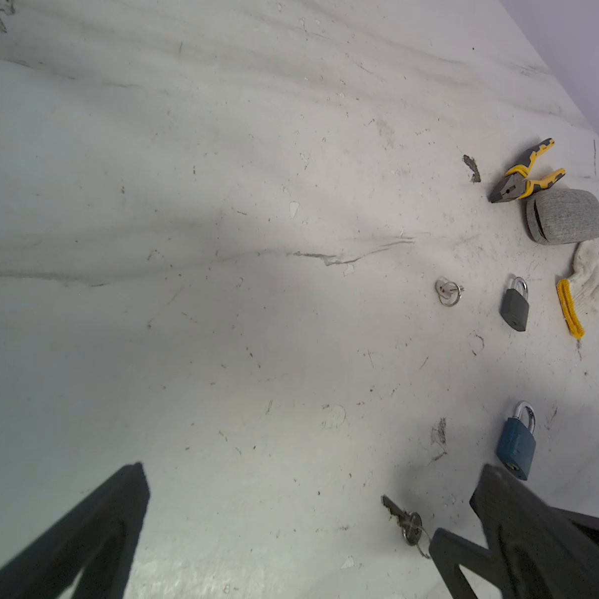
Measured left/right from the fingertips, the grey pouch sits 11.0 inches to the right.
From the hand's current position, the blue padlock is to the right.
Looking down the gripper's axis, the fingertips are behind the grey pouch by 11.9 inches.
